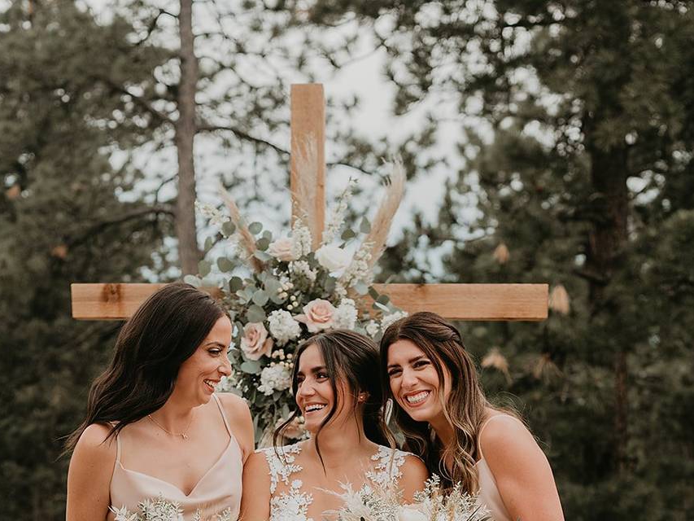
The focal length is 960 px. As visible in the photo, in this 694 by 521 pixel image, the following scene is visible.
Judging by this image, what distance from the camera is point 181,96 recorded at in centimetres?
996

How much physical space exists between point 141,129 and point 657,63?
599cm

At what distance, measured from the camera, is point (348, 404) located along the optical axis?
3612mm

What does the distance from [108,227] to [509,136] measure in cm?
571

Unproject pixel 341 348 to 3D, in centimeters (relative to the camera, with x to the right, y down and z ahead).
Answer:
(-2, 34, 366)

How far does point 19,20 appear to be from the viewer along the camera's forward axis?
12367 millimetres

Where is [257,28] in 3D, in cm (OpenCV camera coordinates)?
(-92, -239, 987)

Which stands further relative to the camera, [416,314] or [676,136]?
[676,136]

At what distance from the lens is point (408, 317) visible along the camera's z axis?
3.60 meters

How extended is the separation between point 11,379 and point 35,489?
1.52 meters

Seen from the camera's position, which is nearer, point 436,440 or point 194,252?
point 436,440

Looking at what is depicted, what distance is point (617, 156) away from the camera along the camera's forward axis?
8.91m

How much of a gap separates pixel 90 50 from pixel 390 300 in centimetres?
656

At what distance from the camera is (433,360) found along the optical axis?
3.48 m

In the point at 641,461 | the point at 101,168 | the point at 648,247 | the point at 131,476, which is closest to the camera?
the point at 131,476

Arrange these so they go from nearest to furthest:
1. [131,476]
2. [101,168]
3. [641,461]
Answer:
[131,476] → [641,461] → [101,168]

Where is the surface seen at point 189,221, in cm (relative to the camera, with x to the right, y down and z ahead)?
(-162, -40, 984)

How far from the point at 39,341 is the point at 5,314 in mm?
640

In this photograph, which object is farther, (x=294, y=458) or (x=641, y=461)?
(x=641, y=461)

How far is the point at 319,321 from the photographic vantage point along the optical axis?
414 cm

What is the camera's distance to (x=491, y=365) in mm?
7974

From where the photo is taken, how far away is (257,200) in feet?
34.9

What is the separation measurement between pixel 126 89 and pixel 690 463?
23.2 ft
